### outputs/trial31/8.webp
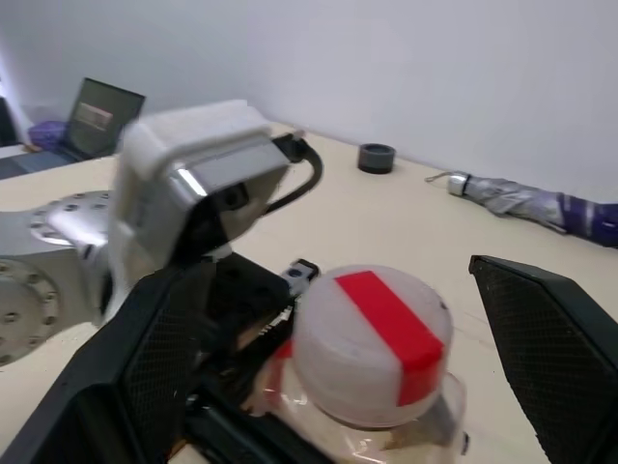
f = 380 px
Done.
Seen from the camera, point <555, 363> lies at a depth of 6.9 cm.
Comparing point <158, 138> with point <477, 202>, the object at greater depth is point <477, 202>.
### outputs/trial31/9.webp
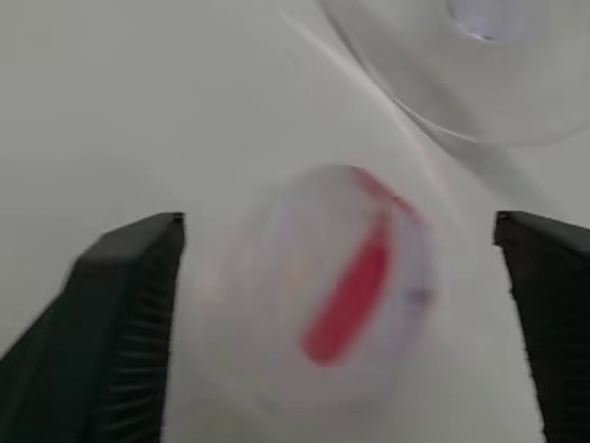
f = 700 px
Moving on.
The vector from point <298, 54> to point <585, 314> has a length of 10.9 cm.
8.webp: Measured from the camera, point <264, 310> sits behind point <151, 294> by 7.3 cm.
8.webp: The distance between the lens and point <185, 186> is 10.5 cm.
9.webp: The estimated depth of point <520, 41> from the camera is 20.5 cm.
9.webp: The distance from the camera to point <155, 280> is 8.4 cm.
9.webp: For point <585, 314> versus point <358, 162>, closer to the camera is point <585, 314>.
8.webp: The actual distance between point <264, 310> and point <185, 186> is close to 6.3 cm.
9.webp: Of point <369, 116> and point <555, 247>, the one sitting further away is point <369, 116>.
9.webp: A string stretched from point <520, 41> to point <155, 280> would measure 15.9 cm.
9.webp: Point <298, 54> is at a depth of 16.8 cm.
